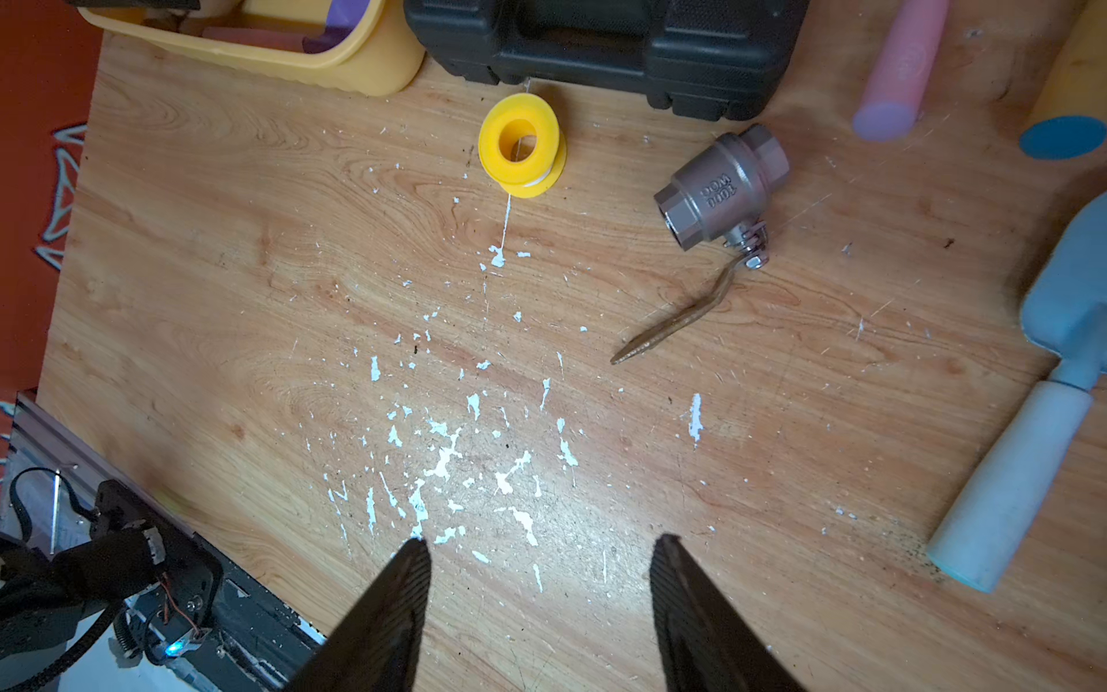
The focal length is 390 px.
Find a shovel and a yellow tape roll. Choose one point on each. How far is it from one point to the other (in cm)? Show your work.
Shovel: at (986, 525), depth ≈ 19.1 cm
Yellow tape roll: at (520, 119), depth ≈ 26.5 cm
Offset in the image plane ≈ 32.4 cm
Depth offset = 26.5 - 19.1 = 7.4 cm
Straight-line distance = sqrt(offset in the image plane^2 + depth offset^2) = sqrt(32.4^2 + 7.4^2) = 33.2 cm
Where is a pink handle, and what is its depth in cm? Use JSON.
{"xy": [885, 116], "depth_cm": 19.3}
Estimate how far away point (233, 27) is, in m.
0.373
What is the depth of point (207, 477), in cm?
39.7
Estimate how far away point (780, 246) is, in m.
0.237
